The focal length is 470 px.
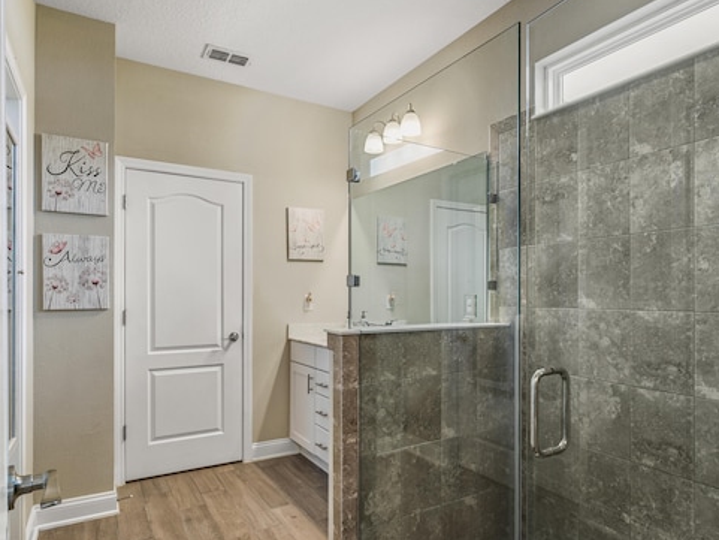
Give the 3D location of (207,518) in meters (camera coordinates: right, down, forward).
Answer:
(-0.83, 1.35, 2.56)

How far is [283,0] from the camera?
2.57 m

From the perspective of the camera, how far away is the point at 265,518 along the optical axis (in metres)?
2.55

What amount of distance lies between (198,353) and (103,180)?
1.30m

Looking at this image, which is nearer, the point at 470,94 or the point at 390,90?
the point at 470,94

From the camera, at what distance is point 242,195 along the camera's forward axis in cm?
354

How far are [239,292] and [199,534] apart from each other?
5.32 feet

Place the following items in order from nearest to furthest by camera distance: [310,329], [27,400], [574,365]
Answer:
[574,365], [27,400], [310,329]

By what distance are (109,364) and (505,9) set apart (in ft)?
9.71

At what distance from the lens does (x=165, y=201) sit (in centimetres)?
326

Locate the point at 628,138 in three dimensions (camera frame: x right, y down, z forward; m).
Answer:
(0.91, -0.44, 1.58)

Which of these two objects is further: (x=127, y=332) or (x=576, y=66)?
(x=127, y=332)

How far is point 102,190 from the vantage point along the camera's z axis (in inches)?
106

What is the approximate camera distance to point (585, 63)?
73.2 inches

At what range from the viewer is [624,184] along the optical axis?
1598mm

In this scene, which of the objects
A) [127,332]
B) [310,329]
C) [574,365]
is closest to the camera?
[574,365]

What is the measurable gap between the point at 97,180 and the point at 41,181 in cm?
26

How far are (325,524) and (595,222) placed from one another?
2.02 metres

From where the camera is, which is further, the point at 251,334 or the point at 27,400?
the point at 251,334

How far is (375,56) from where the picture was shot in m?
3.16

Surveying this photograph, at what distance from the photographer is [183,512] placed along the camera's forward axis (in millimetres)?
2637

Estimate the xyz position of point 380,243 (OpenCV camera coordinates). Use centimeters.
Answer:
(10, -12, 216)

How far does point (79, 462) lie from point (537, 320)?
8.24ft
